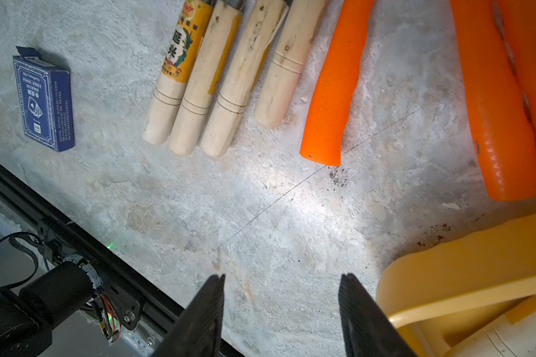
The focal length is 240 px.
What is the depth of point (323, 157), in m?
0.178
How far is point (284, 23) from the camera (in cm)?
18.3
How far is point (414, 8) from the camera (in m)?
0.155
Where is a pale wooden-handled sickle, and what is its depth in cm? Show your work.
Location: (300, 29)
Endpoints: (285, 23), (314, 34)
Apparent size = sqrt((314 - 285)^2 + (34 - 23)^2) = 31 px
Real size: about 2.1 cm
Depth = focal length * real size / apparent size = 240 * 2.1 / 31 = 16.3 cm
